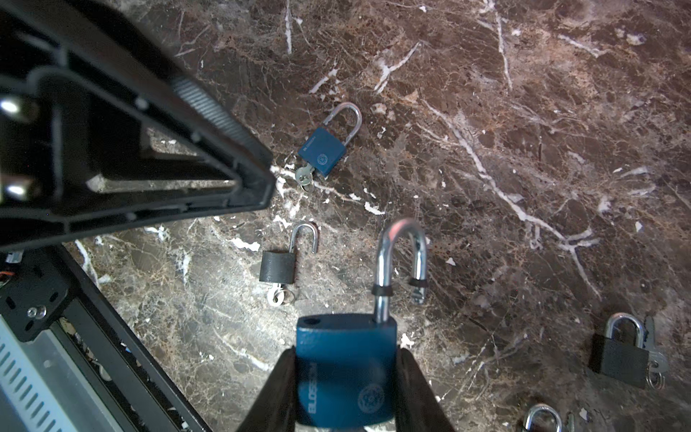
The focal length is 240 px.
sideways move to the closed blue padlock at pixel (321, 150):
left by 1.9 centimetres
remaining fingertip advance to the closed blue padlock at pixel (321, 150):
18.5 centimetres
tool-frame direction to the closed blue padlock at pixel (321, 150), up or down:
up
